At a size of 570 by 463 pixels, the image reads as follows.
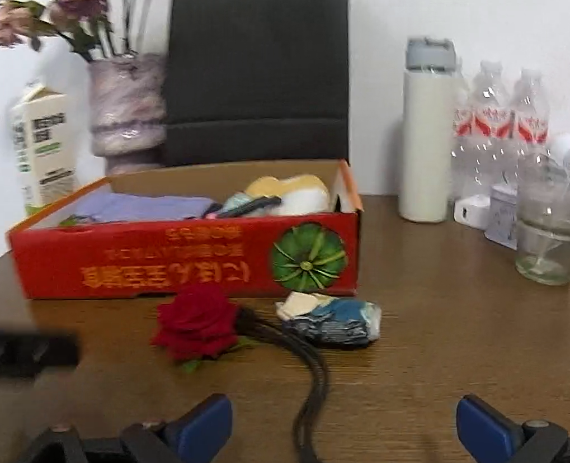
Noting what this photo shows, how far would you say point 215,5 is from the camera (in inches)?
19.84

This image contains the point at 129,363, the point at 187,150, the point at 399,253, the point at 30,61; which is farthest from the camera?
the point at 30,61

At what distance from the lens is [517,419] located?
18.4 cm

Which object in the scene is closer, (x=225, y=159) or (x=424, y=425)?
(x=424, y=425)

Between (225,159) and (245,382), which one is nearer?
(245,382)

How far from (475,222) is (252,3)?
1.337 feet

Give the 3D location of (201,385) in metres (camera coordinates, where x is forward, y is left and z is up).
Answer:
(0.234, 0.052, -0.090)

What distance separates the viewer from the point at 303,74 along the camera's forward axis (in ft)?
1.646

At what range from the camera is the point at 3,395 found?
225 millimetres

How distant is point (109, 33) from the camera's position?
50.2 centimetres

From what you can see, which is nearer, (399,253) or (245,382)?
(245,382)

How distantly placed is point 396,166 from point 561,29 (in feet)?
1.208

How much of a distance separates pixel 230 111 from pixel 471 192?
14.40 inches

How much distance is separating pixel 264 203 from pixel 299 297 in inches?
5.07

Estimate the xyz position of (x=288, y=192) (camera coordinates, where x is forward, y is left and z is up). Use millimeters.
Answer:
(449, -4, 43)

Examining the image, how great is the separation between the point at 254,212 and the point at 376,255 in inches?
5.00

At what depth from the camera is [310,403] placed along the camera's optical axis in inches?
8.35

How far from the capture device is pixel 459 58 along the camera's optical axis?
0.557 metres

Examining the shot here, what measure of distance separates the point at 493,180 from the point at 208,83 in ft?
1.396

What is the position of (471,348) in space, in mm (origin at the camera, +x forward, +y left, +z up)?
(251, -124, -77)

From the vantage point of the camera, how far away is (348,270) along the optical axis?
1.033ft

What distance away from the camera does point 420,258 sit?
0.397 meters

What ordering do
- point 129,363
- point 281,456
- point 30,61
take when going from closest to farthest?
1. point 281,456
2. point 129,363
3. point 30,61
